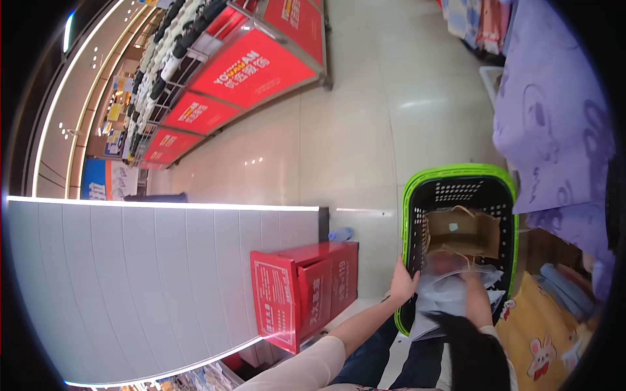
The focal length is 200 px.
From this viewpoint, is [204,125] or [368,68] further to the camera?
[204,125]

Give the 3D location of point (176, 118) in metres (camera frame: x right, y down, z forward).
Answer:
(-1.269, -0.777, 1.382)

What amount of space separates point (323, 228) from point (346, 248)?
19.4 cm

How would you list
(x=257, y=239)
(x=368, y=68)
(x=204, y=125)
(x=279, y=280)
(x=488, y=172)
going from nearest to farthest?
(x=488, y=172)
(x=279, y=280)
(x=257, y=239)
(x=368, y=68)
(x=204, y=125)

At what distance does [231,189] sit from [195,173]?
0.933 metres

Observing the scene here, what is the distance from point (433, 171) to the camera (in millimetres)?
501

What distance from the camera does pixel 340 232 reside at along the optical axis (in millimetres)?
997

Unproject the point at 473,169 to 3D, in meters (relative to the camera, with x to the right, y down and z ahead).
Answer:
(0.430, -0.091, 0.416)

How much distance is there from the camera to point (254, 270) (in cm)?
66.0

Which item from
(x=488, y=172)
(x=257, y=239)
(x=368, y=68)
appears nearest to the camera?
(x=488, y=172)

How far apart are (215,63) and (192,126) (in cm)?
100.9

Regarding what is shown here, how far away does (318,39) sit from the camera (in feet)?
3.267

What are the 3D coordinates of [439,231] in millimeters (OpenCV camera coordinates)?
(554, 127, 763)

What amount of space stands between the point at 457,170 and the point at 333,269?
59.6 centimetres

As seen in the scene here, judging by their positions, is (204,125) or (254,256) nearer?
(254,256)

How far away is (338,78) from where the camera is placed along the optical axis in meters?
1.174

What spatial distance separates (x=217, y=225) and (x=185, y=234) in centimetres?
11.4

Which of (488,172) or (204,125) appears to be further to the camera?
(204,125)

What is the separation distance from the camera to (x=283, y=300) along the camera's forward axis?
606mm

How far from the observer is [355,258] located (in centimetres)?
100.8

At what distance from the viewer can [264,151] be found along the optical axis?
4.879 feet

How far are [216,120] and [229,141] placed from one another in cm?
27.2

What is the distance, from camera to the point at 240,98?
1.275 metres
